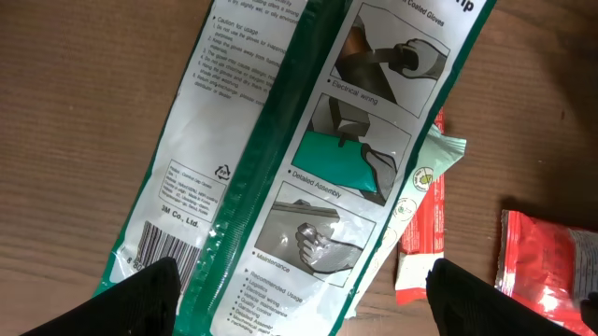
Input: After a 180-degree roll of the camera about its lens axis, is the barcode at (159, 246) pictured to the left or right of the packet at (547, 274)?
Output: right
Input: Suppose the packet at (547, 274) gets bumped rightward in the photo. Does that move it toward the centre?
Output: no
